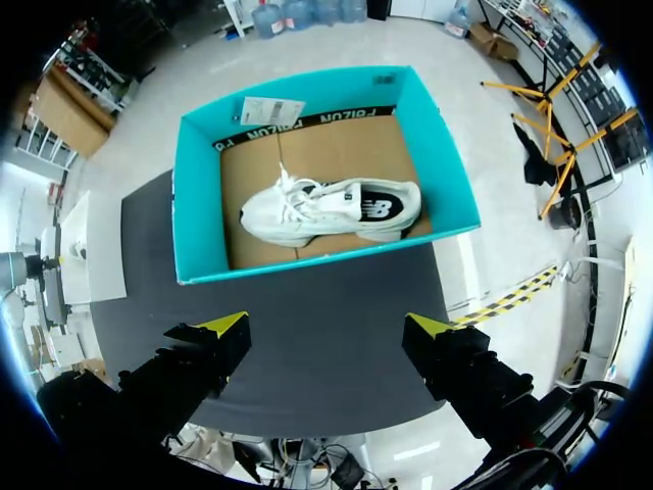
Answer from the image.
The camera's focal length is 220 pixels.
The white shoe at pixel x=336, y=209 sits 0.281 m from the camera.
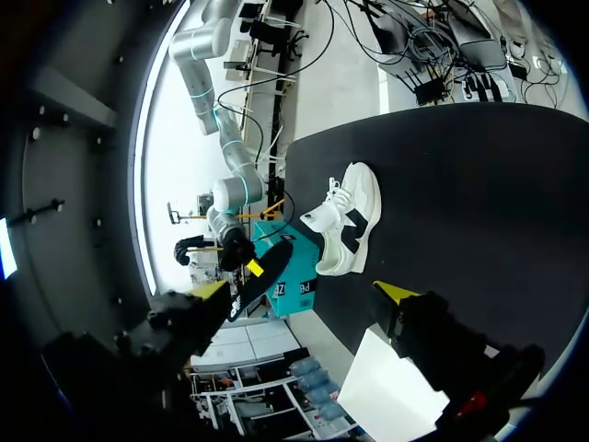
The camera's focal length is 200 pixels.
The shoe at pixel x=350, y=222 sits 0.430 m from the camera.
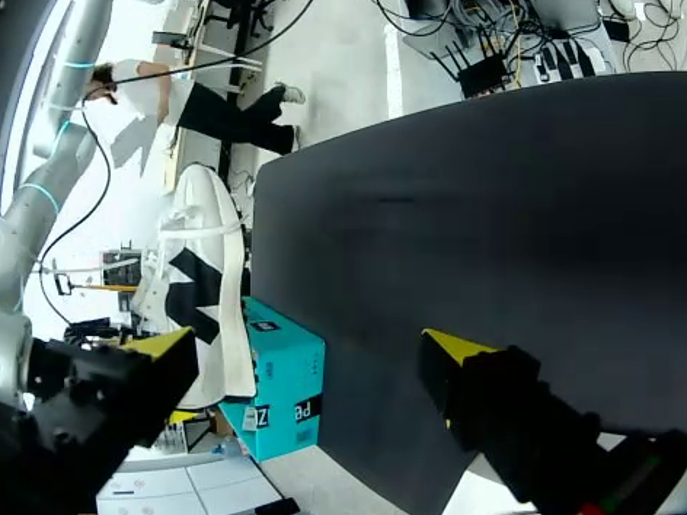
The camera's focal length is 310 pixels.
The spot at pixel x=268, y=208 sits 0.810 m from the camera.
